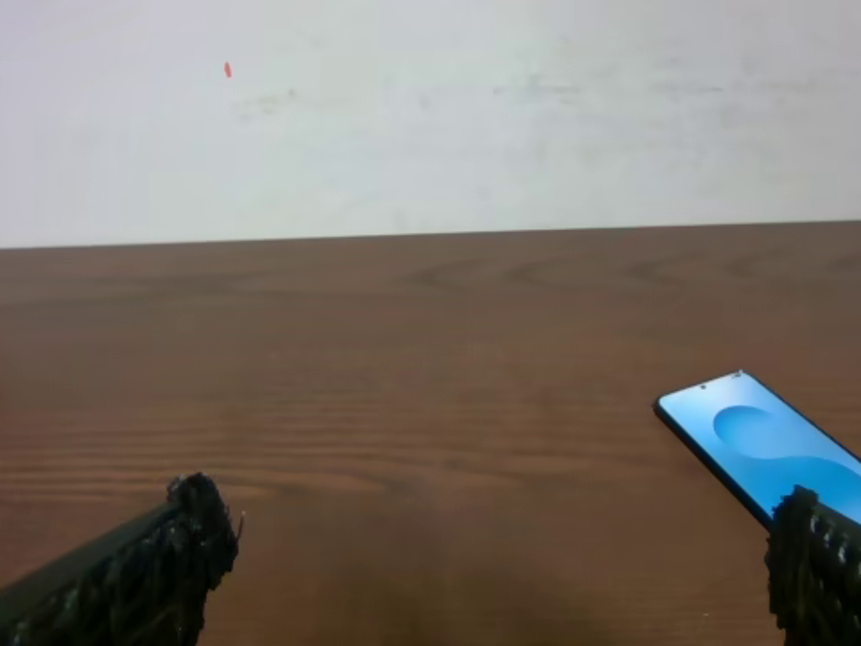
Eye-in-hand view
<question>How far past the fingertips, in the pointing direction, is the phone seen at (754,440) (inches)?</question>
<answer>7.9 inches</answer>
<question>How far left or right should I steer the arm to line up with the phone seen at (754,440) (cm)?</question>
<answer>right 14.7 centimetres</answer>
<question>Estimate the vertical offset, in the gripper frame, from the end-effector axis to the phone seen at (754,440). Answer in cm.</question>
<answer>down 13.5 centimetres</answer>
